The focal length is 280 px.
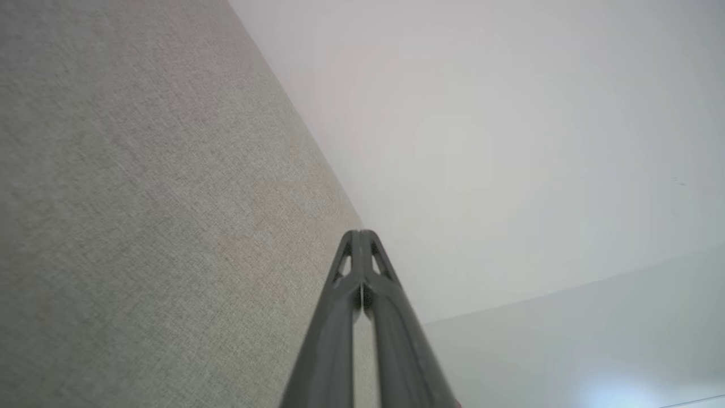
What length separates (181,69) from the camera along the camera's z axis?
22.1cm

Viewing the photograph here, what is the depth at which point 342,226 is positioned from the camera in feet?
1.155

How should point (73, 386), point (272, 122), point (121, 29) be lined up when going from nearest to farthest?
point (73, 386)
point (121, 29)
point (272, 122)

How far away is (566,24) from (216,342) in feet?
1.980

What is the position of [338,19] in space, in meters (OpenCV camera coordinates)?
(-0.041, -0.309, 0.481)

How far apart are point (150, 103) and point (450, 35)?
45.4 centimetres

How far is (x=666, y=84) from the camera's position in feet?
1.402

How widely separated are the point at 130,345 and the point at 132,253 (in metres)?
0.047

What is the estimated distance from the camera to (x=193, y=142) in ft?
0.665

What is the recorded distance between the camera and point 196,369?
0.153 m

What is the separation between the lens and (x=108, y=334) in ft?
0.413

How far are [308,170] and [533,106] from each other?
0.425 metres

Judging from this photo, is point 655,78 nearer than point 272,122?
No

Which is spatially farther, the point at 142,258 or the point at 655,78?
the point at 655,78

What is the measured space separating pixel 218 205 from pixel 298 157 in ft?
0.458

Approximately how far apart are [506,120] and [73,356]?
60.2 cm

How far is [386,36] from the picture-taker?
19.09 inches

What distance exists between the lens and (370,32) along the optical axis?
485 mm

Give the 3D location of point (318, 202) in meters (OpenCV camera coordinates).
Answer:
(-0.051, 0.008, 0.324)

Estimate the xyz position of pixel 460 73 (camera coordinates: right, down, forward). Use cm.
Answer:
(17.5, -21.5, 48.9)

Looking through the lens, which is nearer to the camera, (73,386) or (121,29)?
(73,386)

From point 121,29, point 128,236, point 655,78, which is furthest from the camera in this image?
point 655,78

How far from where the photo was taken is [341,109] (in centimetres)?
56.7
